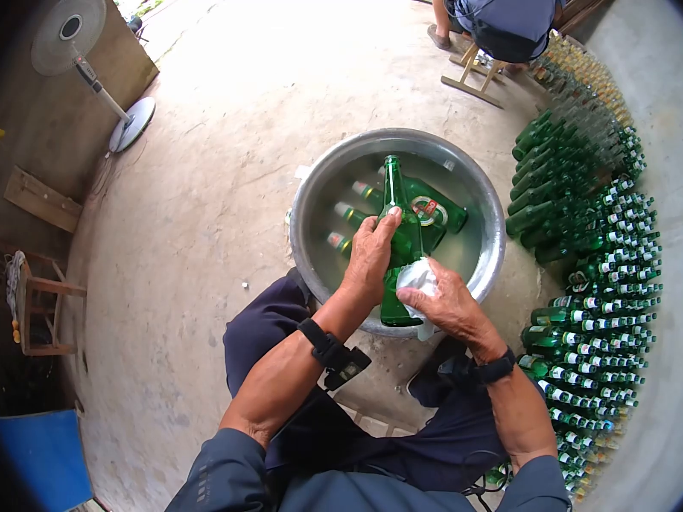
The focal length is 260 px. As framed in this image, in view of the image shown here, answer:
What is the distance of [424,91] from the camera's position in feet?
3.120

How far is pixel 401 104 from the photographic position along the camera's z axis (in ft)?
3.098

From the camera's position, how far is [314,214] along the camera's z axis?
57.5 centimetres

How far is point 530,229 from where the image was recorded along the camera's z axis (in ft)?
2.405

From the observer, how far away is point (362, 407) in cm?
73.1

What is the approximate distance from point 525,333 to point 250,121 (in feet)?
4.420

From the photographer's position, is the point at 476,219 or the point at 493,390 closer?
the point at 493,390

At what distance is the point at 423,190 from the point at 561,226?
486 mm

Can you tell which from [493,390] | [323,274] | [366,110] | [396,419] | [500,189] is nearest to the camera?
[493,390]

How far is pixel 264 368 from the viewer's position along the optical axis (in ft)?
0.950

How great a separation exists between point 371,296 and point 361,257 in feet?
0.169

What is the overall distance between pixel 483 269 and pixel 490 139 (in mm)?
758

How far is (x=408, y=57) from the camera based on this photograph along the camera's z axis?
991mm

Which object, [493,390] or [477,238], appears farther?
[477,238]

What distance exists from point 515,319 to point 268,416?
2.872 ft

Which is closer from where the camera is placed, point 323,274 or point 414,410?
point 323,274

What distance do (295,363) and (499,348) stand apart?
250mm

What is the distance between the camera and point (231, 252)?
854 mm

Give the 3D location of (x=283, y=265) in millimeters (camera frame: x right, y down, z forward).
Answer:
(-189, 31, 836)

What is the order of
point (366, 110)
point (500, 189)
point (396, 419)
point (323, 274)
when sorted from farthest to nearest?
point (366, 110)
point (500, 189)
point (396, 419)
point (323, 274)

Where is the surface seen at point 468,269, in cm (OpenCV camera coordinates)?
(30.2, 3.2, 57.7)

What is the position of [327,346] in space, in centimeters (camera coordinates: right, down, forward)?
(-1.8, 10.8, 30.1)

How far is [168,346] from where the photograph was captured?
79.6 cm
